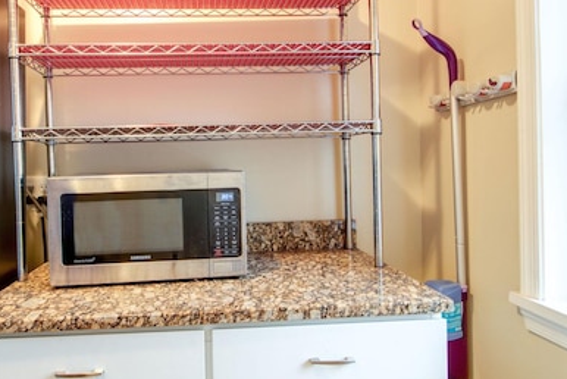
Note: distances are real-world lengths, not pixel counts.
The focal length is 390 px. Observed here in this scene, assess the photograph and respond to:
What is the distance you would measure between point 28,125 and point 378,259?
4.23ft

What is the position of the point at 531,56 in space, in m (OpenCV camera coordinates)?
(0.58, -0.32, 1.01)

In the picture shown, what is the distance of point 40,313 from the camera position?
2.71 ft

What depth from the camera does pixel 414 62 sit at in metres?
1.56

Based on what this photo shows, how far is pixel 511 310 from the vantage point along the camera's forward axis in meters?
1.17

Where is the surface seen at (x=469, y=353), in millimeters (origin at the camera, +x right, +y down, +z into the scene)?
(568, 512, 1357)

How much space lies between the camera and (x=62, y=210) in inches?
38.4

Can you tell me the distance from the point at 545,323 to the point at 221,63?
1156 mm

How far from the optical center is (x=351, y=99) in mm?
1529

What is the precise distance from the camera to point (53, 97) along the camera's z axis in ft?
4.24

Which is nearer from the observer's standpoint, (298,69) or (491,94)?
(491,94)

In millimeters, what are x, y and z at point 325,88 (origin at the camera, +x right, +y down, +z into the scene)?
(146, -387, 1505)

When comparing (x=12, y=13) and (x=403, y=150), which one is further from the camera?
(x=403, y=150)

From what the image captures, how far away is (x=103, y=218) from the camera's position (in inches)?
39.9

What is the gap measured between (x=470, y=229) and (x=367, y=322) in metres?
0.54

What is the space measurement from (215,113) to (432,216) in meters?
0.89

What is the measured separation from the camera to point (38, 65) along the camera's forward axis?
120 centimetres

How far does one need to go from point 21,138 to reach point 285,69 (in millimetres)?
928

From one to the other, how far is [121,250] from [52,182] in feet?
0.86

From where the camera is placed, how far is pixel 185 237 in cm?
108

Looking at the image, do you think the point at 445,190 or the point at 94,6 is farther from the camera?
the point at 445,190

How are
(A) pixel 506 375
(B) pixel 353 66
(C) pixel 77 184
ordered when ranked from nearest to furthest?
1. (C) pixel 77 184
2. (A) pixel 506 375
3. (B) pixel 353 66

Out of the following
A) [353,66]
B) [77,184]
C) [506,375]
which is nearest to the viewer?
[77,184]
